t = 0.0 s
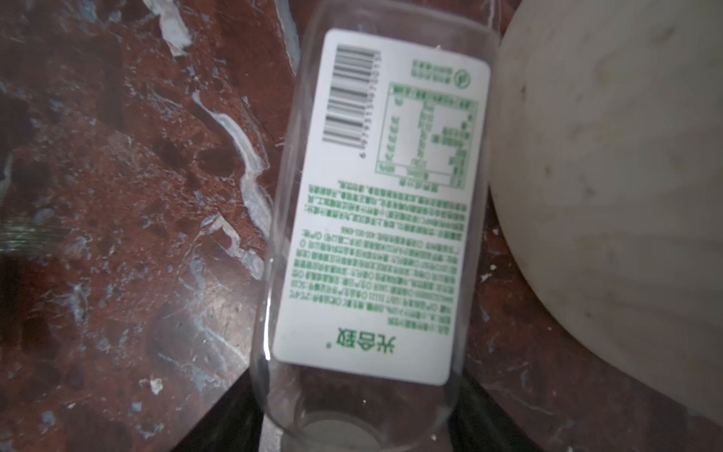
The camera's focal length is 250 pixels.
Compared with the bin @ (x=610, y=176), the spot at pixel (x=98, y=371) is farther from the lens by five centimetres.
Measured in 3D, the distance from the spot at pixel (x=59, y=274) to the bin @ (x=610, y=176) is twenty centimetres.
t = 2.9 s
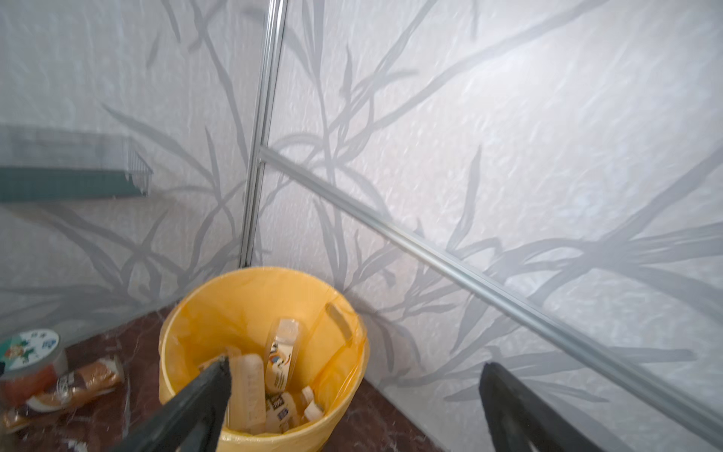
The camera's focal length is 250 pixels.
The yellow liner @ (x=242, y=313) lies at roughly forty-six centimetres from the camera.
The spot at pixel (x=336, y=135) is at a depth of sixty-two centimetres.
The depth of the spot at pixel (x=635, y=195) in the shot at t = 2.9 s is thirty-six centimetres.
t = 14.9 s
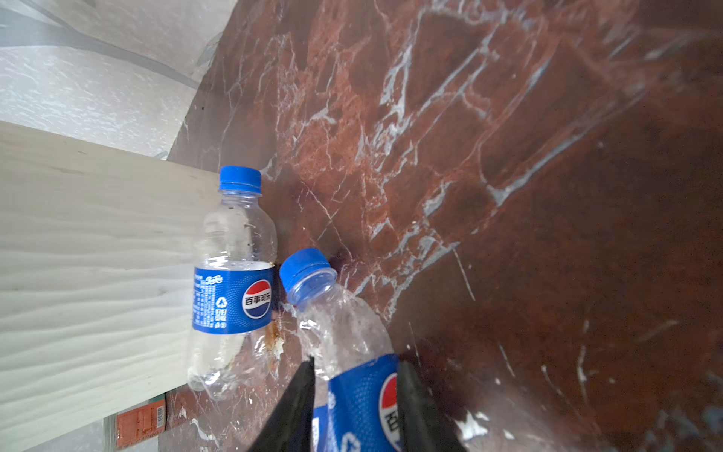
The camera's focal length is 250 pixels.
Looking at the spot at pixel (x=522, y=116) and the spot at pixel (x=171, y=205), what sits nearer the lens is the spot at pixel (x=522, y=116).
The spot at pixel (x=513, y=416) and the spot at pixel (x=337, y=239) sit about twelve centimetres from each other.
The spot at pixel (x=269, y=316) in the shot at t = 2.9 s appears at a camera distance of fifty centimetres.
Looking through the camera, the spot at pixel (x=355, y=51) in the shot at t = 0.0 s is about seven centimetres away.
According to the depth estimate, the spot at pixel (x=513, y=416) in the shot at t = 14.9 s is ten centimetres from the camera.
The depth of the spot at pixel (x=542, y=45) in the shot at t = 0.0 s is eight centimetres.
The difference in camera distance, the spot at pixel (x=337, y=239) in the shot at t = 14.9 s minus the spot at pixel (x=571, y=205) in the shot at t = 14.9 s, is eight centimetres.
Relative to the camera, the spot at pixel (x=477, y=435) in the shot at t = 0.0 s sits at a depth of seven centimetres.
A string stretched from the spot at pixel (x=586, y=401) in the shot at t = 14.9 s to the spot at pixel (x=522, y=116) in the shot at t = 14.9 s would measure nine centimetres.
